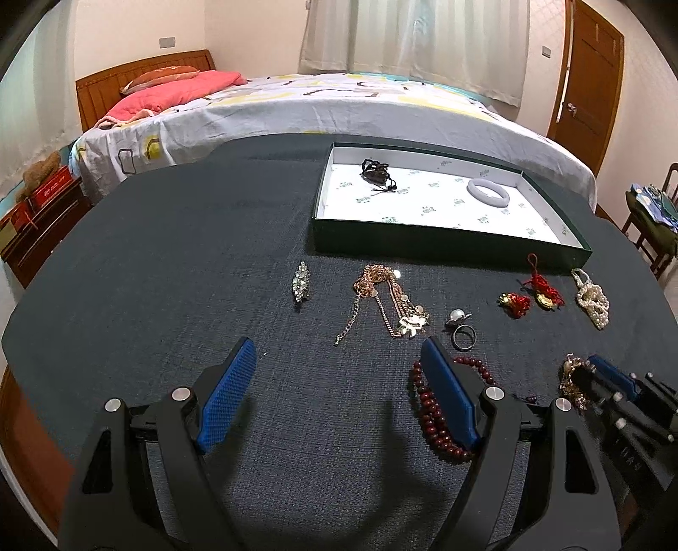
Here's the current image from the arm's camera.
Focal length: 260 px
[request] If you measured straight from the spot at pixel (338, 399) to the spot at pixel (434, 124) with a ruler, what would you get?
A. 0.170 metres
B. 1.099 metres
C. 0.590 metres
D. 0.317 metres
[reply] C
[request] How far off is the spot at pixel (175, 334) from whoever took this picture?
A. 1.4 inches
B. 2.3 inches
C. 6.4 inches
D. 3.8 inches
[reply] C
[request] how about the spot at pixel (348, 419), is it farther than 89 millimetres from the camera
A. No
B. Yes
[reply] B
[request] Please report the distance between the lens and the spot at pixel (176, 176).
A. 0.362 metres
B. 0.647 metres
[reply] A
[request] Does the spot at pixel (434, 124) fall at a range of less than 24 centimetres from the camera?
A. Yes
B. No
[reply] B
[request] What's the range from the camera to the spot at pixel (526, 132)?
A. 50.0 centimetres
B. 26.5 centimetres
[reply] A
